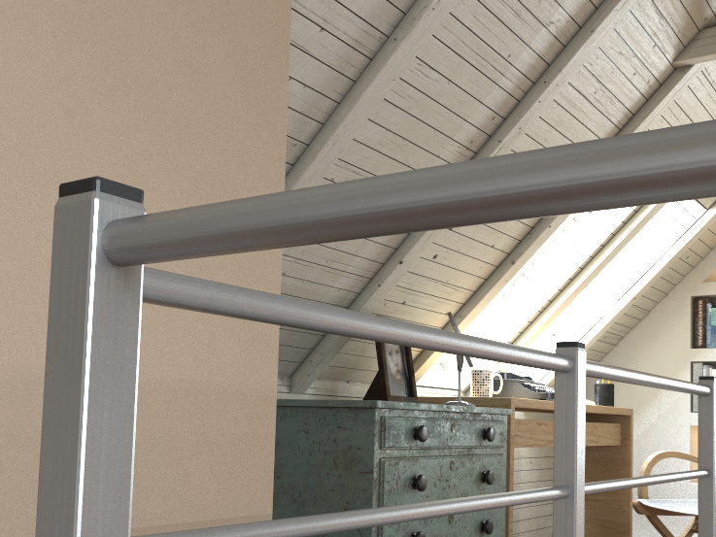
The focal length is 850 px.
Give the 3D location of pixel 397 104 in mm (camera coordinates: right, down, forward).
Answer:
(99, -402, 2164)

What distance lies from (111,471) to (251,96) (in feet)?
3.80

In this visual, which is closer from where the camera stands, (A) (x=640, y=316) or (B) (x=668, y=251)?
(B) (x=668, y=251)

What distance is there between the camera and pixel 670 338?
170 inches

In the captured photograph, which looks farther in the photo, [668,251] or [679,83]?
[668,251]

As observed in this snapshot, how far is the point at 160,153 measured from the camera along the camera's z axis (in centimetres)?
132

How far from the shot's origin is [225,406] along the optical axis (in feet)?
4.53

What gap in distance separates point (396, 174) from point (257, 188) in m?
1.18

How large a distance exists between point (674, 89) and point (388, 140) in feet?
3.76

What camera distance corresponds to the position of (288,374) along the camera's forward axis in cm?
275

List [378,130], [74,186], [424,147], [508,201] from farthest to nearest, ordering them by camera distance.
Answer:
[424,147], [378,130], [74,186], [508,201]

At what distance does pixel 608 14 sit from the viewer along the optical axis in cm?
234

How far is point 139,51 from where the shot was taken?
130 cm

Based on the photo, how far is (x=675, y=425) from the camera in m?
4.22

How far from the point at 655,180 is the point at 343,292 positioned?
235cm

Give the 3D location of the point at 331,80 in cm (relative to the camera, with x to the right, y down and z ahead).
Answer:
(-6, -42, 198)

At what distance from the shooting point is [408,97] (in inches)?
85.4

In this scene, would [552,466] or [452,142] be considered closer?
[452,142]

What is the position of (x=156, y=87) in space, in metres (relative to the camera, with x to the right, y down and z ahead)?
(-0.30, -0.27, 1.32)

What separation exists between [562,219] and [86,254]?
8.99ft

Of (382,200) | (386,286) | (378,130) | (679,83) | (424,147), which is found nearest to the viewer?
(382,200)

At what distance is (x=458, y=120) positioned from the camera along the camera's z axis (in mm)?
2350

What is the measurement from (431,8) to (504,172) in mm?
1738
